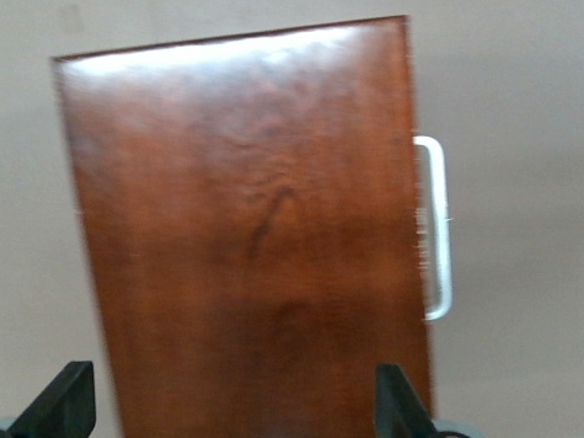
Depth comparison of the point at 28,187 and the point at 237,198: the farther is the point at 28,187.
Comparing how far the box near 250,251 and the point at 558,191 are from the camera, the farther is the point at 558,191.
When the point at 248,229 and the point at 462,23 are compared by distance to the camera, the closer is the point at 248,229.
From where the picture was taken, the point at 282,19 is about 52.5 centimeters away.
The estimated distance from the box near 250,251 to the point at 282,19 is 30.0 centimeters.
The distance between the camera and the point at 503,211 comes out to 58.7 centimeters.
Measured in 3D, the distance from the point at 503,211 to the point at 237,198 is 37.7 centimeters.
